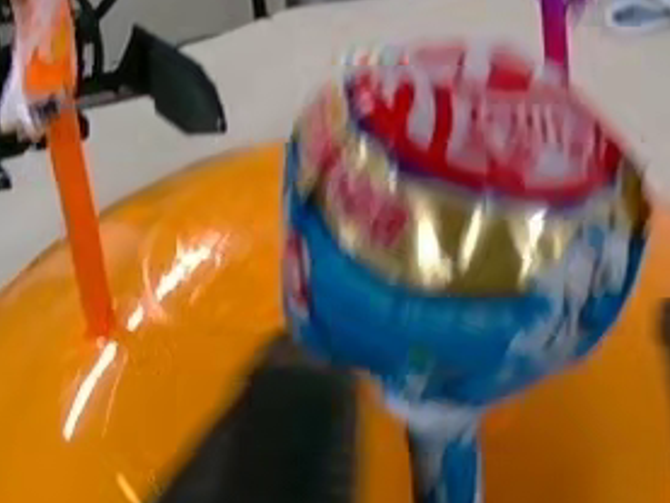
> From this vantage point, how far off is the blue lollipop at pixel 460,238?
81 mm
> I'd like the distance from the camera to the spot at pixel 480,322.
80 mm
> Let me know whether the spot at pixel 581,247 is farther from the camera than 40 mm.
Yes
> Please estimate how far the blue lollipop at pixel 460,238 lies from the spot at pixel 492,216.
3 mm
